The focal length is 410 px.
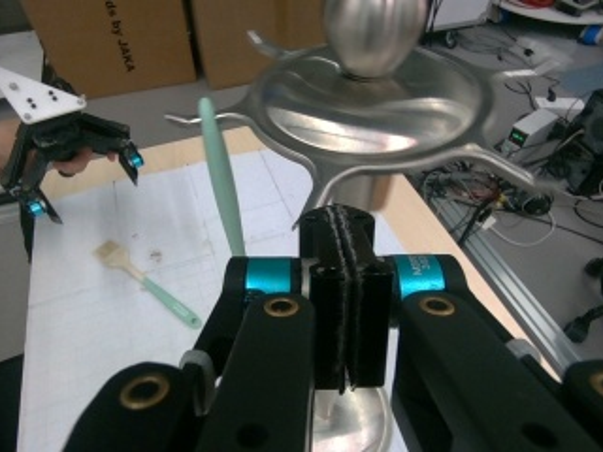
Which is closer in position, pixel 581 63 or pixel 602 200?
pixel 602 200

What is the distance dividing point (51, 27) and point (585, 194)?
2182mm

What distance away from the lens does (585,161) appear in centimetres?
147.0

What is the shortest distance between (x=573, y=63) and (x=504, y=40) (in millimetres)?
379

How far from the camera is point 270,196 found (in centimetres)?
64.9

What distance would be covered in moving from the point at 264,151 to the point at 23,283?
3.298 feet

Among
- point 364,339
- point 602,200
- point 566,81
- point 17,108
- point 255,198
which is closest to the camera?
point 364,339

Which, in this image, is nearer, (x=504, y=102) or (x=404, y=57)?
(x=404, y=57)

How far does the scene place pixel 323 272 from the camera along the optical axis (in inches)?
3.30

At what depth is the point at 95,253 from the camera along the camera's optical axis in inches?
22.59

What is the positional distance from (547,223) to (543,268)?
212mm

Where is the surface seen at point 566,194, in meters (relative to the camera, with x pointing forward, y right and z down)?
(1.552, 0.990, -0.117)

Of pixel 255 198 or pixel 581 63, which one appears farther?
pixel 581 63

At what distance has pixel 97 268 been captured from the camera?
557mm

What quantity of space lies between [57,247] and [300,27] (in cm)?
165.3

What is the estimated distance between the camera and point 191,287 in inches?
21.28

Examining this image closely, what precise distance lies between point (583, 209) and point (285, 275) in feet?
5.75

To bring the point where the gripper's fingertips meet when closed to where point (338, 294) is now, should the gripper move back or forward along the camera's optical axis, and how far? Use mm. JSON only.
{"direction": "back", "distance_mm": 30}

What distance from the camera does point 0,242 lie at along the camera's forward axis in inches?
53.04

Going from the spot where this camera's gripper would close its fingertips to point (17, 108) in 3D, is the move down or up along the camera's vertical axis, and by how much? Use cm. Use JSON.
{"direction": "up", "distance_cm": 12.6}

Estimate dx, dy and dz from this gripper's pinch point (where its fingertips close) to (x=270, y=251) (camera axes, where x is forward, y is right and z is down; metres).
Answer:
(0.468, -0.050, 0.030)

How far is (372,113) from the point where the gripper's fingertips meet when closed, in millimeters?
45

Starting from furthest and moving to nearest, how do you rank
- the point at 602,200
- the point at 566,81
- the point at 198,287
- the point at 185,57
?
the point at 566,81, the point at 185,57, the point at 602,200, the point at 198,287

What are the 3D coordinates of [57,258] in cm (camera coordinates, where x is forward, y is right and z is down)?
(56.7, -34.5, 4.7)

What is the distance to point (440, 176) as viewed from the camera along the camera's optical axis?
61.79 inches

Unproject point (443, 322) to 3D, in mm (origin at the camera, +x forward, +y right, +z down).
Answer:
(67, 23, 16)

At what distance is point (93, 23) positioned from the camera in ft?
5.49
